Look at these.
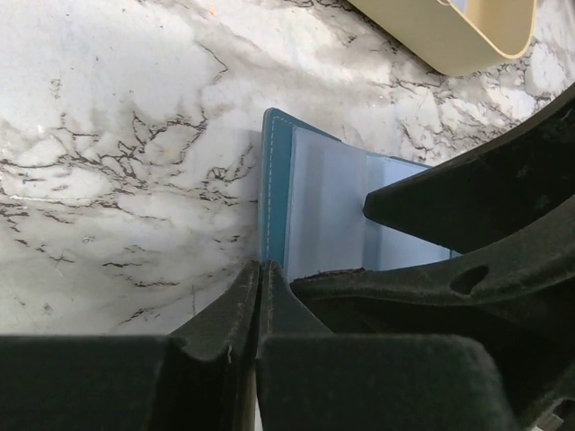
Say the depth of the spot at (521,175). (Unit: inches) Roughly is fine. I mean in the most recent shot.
6 in.
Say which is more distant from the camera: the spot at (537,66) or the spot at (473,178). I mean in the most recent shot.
The spot at (537,66).
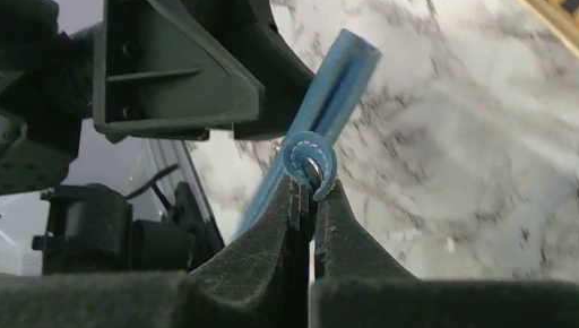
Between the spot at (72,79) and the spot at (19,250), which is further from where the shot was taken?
The spot at (19,250).
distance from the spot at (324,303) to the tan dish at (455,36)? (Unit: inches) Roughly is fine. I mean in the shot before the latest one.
7 in.
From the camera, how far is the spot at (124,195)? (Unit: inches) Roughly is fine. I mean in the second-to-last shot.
6 in.
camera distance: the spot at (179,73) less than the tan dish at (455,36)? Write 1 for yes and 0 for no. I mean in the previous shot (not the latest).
1
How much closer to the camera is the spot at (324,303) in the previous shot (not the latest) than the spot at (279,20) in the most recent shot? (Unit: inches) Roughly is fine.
15 in.
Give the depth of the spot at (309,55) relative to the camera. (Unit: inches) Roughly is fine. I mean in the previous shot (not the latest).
8 in.
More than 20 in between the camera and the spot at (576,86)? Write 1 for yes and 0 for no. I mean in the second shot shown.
0
